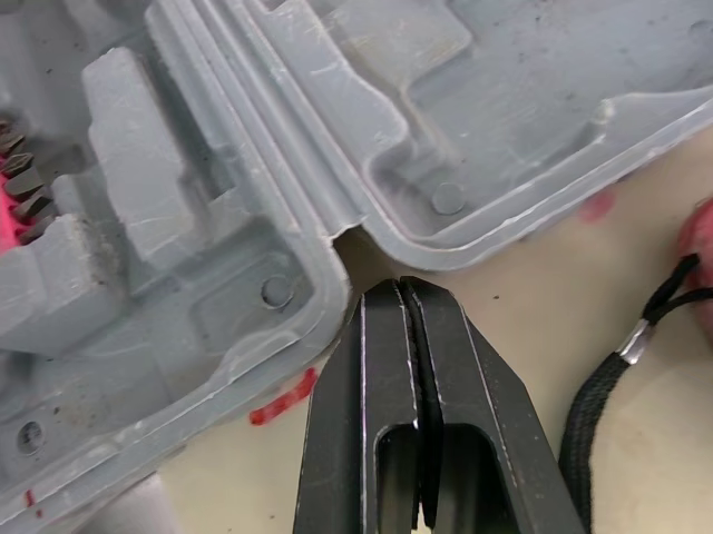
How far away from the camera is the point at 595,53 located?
108 millimetres

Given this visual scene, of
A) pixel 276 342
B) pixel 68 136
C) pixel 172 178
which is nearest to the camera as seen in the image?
pixel 276 342

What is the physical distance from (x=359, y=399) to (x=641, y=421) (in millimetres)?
69

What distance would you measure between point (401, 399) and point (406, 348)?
0.011 metres

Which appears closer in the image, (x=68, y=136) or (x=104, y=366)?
(x=104, y=366)

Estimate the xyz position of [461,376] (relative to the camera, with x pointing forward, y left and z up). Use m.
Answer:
(0.064, -0.015, -0.016)

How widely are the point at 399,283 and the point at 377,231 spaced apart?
1.3cm

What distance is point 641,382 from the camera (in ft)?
0.308

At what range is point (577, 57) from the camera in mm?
109

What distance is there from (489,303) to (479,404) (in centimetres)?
4.4

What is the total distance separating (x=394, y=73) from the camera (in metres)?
0.117

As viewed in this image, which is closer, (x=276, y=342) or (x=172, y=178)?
(x=276, y=342)

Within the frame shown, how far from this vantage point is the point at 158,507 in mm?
99

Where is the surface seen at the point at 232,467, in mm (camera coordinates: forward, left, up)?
(100, 30, -47)

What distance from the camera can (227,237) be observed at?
105mm

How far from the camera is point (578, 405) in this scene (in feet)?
0.303

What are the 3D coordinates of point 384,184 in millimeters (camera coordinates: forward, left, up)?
(102, -6, 20)

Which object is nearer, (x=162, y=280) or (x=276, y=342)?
(x=276, y=342)

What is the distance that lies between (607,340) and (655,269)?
2.0 centimetres

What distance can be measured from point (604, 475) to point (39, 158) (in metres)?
0.171

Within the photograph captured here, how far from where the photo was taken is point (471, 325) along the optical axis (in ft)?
0.259

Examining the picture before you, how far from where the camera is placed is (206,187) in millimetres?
111

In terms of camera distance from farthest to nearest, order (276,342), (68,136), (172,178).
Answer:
1. (68,136)
2. (172,178)
3. (276,342)
